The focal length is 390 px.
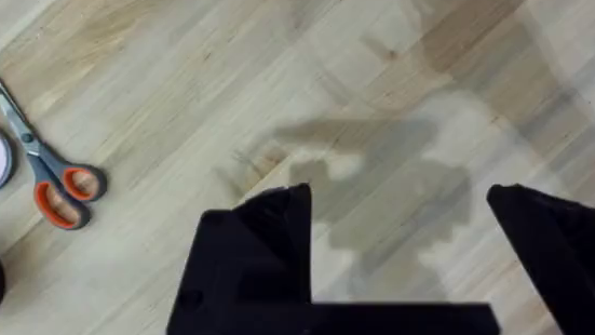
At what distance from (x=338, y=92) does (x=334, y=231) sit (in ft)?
0.509

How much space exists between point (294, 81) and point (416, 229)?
0.213 meters

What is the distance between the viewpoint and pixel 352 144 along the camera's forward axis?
0.435 m

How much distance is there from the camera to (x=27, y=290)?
0.473 meters

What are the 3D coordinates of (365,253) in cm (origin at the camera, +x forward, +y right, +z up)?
(43.3, 7.6, -9.5)

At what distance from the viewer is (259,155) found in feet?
1.460

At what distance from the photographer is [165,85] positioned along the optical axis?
0.456 m

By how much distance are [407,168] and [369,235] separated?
0.278 feet

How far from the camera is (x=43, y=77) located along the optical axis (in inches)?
18.54

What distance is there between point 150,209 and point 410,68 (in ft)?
1.094

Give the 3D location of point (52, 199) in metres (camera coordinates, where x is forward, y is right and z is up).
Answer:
(0.467, -0.284, -0.037)

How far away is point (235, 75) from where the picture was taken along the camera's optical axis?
448 mm

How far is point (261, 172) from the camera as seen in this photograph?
44.5 cm

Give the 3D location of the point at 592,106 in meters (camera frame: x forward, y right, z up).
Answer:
(0.409, 0.315, 0.065)

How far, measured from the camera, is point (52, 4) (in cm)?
47.0

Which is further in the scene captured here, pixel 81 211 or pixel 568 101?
pixel 81 211

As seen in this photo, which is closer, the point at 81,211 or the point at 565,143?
the point at 565,143

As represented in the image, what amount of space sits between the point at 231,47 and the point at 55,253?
0.315 meters

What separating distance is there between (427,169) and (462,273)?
12.0 centimetres

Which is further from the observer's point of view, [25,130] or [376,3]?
[25,130]

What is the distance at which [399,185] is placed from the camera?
16.91 inches
